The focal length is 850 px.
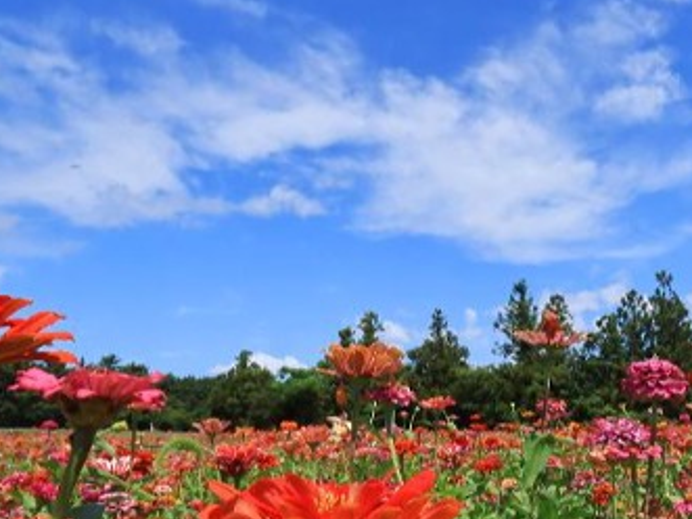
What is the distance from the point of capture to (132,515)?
2734 millimetres

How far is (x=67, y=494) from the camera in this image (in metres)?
1.04

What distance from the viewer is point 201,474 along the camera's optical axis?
17.1 feet

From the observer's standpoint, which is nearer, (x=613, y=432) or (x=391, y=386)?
(x=613, y=432)

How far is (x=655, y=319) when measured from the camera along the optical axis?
30.6 meters

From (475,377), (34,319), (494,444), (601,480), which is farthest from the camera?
(475,377)

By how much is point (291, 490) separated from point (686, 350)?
2977cm

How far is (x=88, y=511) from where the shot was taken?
3.59 ft

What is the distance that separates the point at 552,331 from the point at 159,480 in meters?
2.02

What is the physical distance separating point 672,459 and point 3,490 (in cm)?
361

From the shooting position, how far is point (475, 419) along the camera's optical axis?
6214mm

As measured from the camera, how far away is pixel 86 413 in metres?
1.08

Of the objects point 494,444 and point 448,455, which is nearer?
point 448,455

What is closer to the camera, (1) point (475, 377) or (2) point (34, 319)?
(2) point (34, 319)

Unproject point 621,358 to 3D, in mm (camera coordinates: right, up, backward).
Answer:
(9195, -3306, -27492)

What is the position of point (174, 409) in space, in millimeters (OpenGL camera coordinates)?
(-6351, -5630, -32468)

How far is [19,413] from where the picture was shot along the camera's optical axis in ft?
158

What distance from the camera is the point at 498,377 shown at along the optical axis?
21.4 meters

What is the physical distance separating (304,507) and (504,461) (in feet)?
16.8

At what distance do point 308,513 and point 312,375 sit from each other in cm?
2724

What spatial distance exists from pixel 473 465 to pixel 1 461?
5.34 m

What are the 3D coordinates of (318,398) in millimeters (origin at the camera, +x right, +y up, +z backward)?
(-745, -3973, -24279)

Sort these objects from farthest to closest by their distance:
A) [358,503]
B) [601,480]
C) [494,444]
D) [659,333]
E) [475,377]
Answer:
[659,333] → [475,377] → [494,444] → [601,480] → [358,503]
